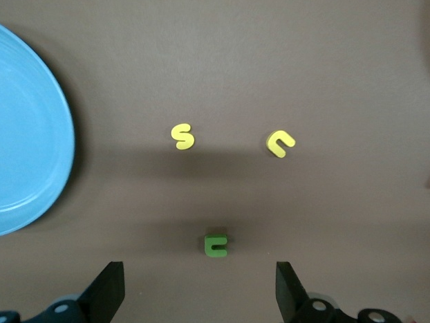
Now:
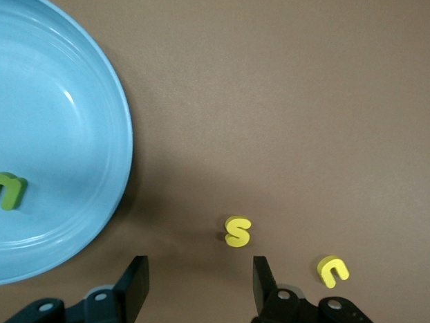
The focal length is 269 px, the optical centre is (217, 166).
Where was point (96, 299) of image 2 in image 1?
on the gripper
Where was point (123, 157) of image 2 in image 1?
[62, 106]
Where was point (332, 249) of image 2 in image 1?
[273, 124]
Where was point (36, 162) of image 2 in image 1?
[9, 136]
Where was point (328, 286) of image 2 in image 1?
[279, 156]
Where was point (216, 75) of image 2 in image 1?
[112, 13]
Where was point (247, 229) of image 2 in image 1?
[189, 132]
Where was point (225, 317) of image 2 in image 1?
[204, 208]
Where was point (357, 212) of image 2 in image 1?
[283, 85]
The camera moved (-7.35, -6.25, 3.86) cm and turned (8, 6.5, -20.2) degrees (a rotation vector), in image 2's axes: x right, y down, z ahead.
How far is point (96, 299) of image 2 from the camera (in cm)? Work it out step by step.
Match in image 1: it moves with the camera, so can't triangulate
Depth ~ 11.0 cm
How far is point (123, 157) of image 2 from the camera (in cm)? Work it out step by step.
Match in image 1: (62, 106)
Lens distortion: small
Corrected for the turn = (62, 106) rotated by (-8, -6.5, 20.2) degrees = (51, 85)
Parallax in x = 51 - 123 = -72 px
Pixels from centre = 51 - 217 = -166 px
Depth = (focal length * move right - pixels from centre * move ahead) / parallax = (269 * (-7.35) - (-166) * 3.86) / (-72) = (-1977.15 - (-640.76)) / (-72) = -1336.39 / (-72) = 18.6 cm
